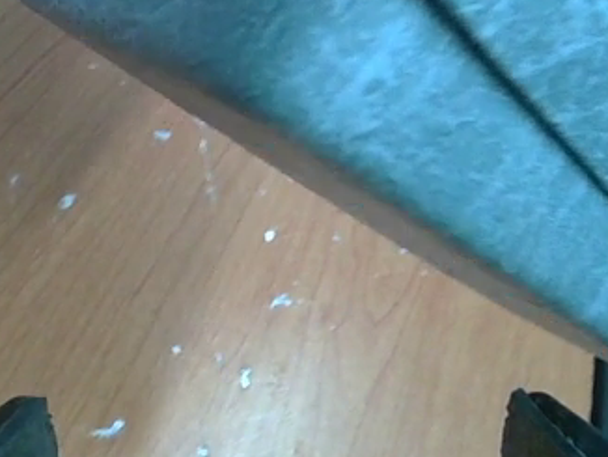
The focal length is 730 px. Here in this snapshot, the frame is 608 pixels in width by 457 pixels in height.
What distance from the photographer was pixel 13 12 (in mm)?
248

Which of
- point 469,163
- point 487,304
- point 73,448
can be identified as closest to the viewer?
point 469,163

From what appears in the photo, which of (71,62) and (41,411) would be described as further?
(71,62)

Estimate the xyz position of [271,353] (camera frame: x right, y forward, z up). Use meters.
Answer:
(-0.012, 0.261, -0.044)

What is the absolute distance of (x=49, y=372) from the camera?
0.694 feet

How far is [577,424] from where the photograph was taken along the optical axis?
8.3 centimetres

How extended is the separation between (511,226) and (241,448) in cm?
18.0

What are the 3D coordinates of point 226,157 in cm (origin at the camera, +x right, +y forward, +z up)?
(-3.0, 28.4, 2.8)

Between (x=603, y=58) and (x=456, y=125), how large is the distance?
1.9 cm

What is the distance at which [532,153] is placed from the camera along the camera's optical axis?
0.08 metres

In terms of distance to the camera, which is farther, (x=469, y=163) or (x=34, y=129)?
(x=34, y=129)

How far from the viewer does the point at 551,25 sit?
2.70 inches

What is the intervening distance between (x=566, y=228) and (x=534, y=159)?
1.3 centimetres

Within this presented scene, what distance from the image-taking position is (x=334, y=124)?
61 millimetres

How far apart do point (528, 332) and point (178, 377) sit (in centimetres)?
18.9

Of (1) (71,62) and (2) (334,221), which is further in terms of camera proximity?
(2) (334,221)

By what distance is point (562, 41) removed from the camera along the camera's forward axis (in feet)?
0.23

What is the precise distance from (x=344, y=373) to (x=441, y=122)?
219mm

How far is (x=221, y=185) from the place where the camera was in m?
0.28

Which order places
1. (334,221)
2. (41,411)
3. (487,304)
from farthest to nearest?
(487,304), (334,221), (41,411)

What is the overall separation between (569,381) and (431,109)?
32.6 cm

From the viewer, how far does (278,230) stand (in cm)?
28.5

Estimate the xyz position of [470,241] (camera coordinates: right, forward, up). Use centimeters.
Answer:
(1.8, 7.9, -0.1)
